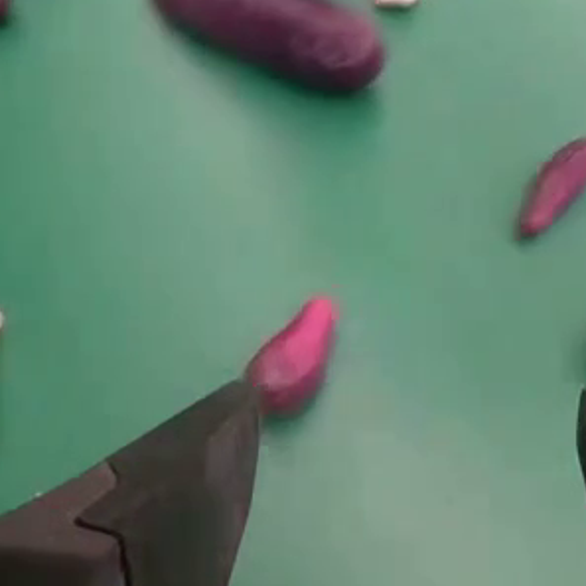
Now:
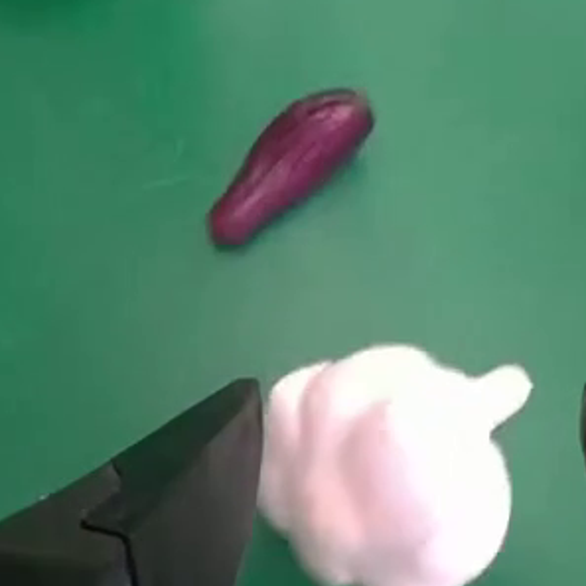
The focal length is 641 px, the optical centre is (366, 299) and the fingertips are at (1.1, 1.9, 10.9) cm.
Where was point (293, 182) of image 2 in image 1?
[565, 197]
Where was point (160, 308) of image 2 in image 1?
[499, 281]
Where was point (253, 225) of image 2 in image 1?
[546, 226]
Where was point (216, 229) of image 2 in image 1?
[525, 230]
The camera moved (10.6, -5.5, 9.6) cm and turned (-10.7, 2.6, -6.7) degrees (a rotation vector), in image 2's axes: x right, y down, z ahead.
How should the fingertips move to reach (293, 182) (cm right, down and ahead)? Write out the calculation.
In image 1: (565, 197)
Lens distortion: small
Corrected for the turn = (565, 197) rotated by (10.7, -2.6, 6.7) degrees = (560, 95)
Parallax in x = 560 - 293 = 267 px
Pixels from centre = 560 - 366 = 194 px
Depth = (focal length * move right - pixels from centre * move ahead) / parallax = (641 * 10.6 - 194 * 9.6) / 267 = (6794.6 - 1862.4) / 267 = 4932.2 / 267 = 18.5 cm
Right of the camera = (x - centre x) * depth / focal length = (293 - 366) * 18.5 / 641 = -2.1 cm
Down from the camera = (y - centre y) * depth / focal length = (182 - 299) * 18.5 / 641 = -3.4 cm
Offset = (right, down, depth) - fingertips = (-2.1, -3.4, 18.5) - (1.1, 1.9, 10.9) = (-3.2, -5.3, 7.6) cm
Would the fingertips close on that exact spot? no
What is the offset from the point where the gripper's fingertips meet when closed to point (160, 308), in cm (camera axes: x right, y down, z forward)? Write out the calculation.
In image 1: (499, 281)
Lens distortion: small
Corrected for the turn = (499, 281) rotated by (10.7, -2.6, 6.7) degrees = (480, 174)
Parallax in x = 480 - 160 = 320 px
Pixels from centre = 480 - 366 = 114 px
Depth = (focal length * move right - pixels from centre * move ahead) / parallax = (641 * 10.6 - 114 * 9.6) / 320 = (6794.6 - 1094.4) / 320 = 5700.2 / 320 = 17.8 cm
Right of the camera = (x - centre x) * depth / focal length = (160 - 366) * 17.8 / 641 = -5.7 cm
Down from the camera = (y - centre y) * depth / focal length = (308 - 299) * 17.8 / 641 = 0.2 cm
Offset = (right, down, depth) - fingertips = (-5.7, 0.2, 17.8) - (1.1, 1.9, 10.9) = (-6.8, -1.7, 6.9) cm
Would the fingertips close on that exact spot? no
